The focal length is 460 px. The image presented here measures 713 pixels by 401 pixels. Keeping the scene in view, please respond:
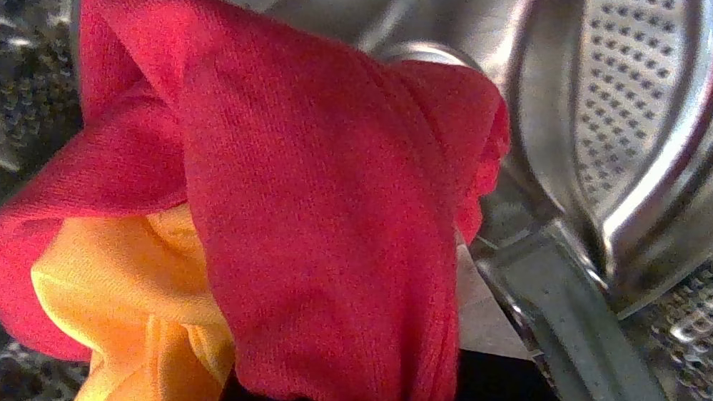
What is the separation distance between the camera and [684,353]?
1.322ft

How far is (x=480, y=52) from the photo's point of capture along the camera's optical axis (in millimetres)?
466

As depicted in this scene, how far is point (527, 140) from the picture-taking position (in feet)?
1.568

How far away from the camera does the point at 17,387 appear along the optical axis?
37.2 centimetres

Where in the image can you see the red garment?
(321, 213)

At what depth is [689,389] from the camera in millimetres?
388

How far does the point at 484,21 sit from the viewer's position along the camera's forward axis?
0.453 metres

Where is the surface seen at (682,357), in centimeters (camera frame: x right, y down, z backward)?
(27.7, 13.4, -40.4)

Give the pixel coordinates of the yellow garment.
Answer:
[135, 305]

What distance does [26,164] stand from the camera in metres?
0.441

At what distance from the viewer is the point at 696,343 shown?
0.400 meters
